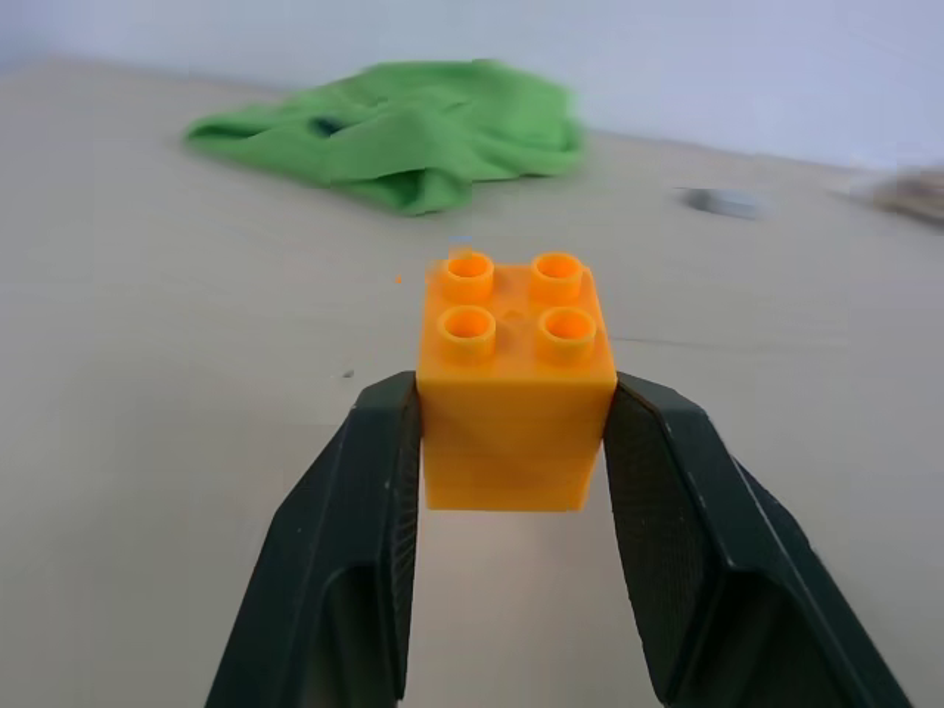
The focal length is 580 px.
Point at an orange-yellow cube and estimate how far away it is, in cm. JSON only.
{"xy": [514, 375], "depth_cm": 8.8}
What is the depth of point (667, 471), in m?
0.069
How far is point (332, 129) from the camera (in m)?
0.403
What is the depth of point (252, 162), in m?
0.373
